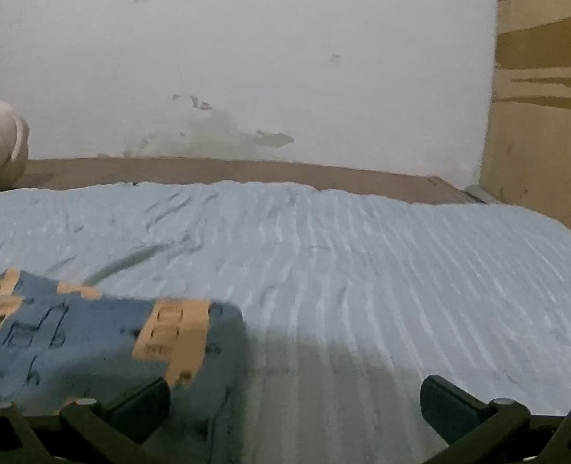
Q1. At what distance from the camera does the spot at pixel (x=119, y=87) appear (centimetres)? Leave out the unit.
A1. 143.7

Q2. Which is nearer in depth, the spot at pixel (x=98, y=371) or the spot at pixel (x=465, y=424)?
A2. spot at pixel (x=465, y=424)

Q3. Using depth, how far is the spot at pixel (x=119, y=87) from the spot at pixel (x=313, y=8) (centimetres)? Leave out the unit.
A3. 82.7

Q4. For this image, determine the depth of the spot at pixel (x=396, y=178). Measure in centimetres. Leave out the unit.
A4. 130.3

Q5. Now find how far the spot at pixel (x=98, y=371) is from the spot at pixel (x=396, y=178). Measure in centimetres. Leave out the unit.
A5. 125.2

Q6. Say which is nearer to the lens: the spot at pixel (x=313, y=8) or the spot at pixel (x=375, y=209).
A6. spot at pixel (x=375, y=209)

Q7. Tell me the distance from the viewpoint to the spot at pixel (x=143, y=178). Measure in centimetres. Leave out the unit.
A7. 108.2

Q8. What's the 3D distance the spot at pixel (x=375, y=209) to the spot at pixel (x=465, y=424) (centimetres)? Leave out the unit.
A8. 47.8

